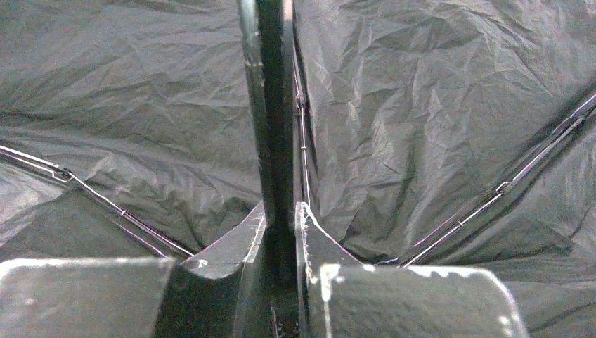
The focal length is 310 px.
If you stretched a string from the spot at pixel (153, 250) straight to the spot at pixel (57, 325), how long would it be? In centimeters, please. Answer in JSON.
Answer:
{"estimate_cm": 28.9}
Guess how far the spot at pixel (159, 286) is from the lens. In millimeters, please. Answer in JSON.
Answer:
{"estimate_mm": 35}
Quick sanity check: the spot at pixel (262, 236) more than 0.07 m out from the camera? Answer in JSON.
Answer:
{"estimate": true}
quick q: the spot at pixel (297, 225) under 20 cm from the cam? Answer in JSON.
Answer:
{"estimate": true}
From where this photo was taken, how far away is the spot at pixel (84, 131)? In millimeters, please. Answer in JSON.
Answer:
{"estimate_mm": 326}
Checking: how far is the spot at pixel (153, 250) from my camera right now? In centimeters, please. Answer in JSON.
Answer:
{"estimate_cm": 28.9}
